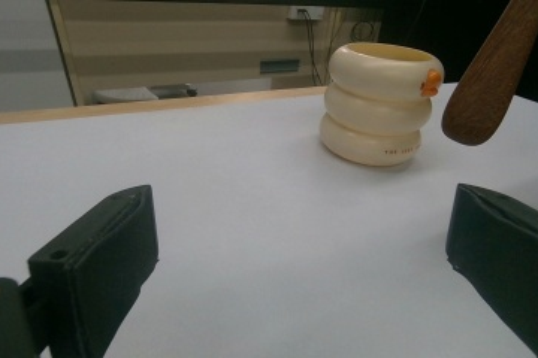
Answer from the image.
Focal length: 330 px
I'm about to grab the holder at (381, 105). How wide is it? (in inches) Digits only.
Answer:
3.8
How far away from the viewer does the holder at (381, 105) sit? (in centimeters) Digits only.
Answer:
28.0
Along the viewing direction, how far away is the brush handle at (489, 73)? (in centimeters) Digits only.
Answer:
17.8
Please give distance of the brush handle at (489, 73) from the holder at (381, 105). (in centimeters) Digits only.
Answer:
10.5
